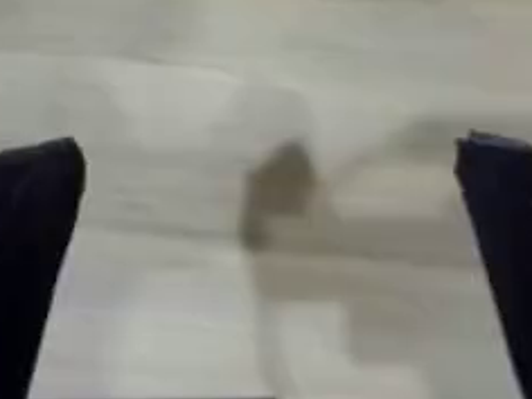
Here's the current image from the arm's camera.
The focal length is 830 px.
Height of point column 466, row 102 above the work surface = 0.0 centimeters
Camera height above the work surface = 43.4 centimeters
